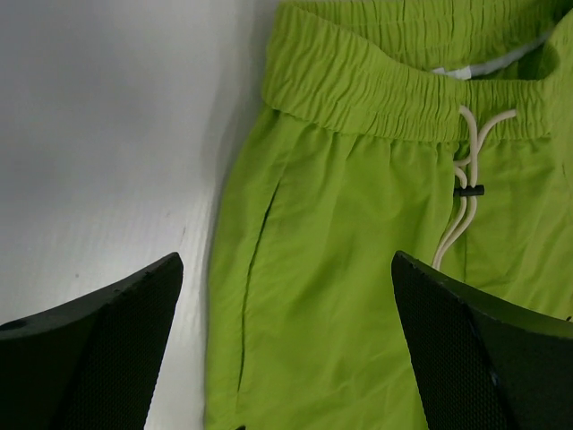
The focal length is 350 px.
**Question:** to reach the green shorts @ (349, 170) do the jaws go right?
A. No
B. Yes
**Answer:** B

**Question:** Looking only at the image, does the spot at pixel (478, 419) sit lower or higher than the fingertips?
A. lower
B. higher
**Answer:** A

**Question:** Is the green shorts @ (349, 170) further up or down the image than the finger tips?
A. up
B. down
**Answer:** A

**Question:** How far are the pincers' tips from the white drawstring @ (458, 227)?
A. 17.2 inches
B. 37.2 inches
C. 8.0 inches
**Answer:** C

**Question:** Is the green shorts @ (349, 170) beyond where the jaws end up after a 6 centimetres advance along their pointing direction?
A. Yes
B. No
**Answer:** A

